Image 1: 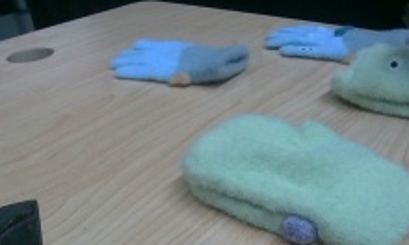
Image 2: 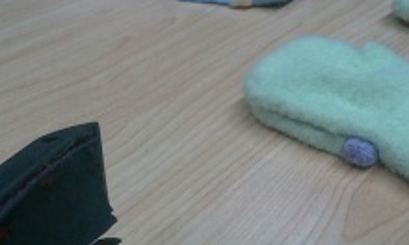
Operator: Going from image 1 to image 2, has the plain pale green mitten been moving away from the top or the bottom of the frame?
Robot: the bottom
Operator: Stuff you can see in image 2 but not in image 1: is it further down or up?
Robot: down
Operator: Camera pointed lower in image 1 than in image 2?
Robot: no
